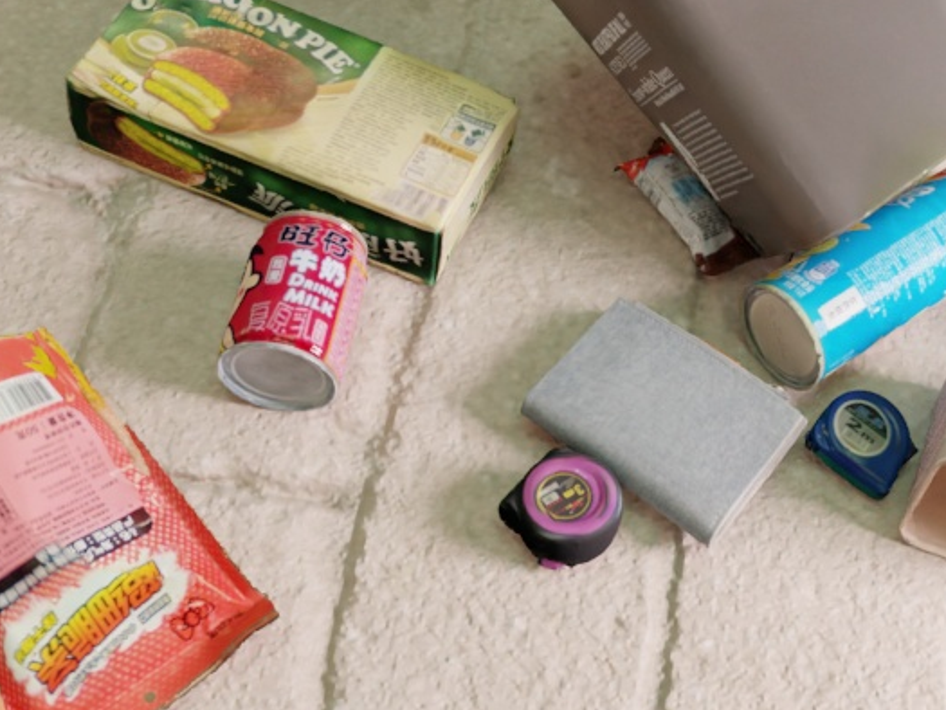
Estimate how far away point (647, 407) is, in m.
0.90
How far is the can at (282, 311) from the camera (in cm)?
90.2
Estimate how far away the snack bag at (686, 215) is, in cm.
101.9
